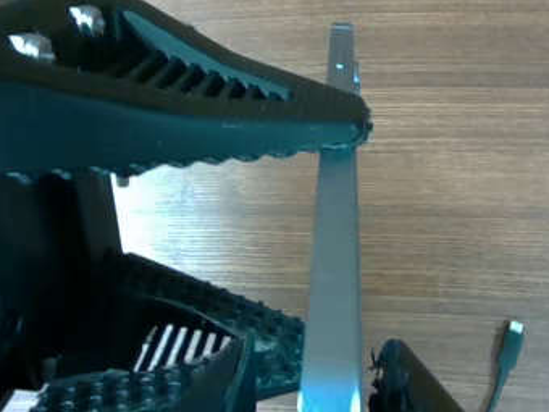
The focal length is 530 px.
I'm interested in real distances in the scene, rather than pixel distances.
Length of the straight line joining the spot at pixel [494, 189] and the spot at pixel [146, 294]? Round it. roughly 11 inches
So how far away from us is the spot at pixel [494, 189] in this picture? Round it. roughly 15 inches
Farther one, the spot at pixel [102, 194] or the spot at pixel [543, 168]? the spot at pixel [543, 168]
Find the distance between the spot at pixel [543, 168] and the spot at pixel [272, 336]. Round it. roughly 12 inches
